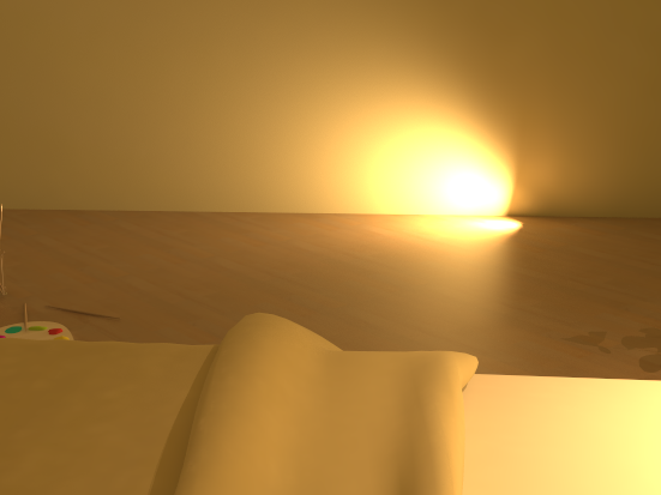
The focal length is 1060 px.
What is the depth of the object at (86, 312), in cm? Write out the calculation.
Edges: (45, 306), (118, 319)
Real size: about 24.8 cm
Apparent size = sqrt((118 - 45)^2 + (319 - 306)^2) = 74 px
Distance from the camera = focal length * real size / apparent size = 1060 * 24.8 / 74 = 355.2 cm
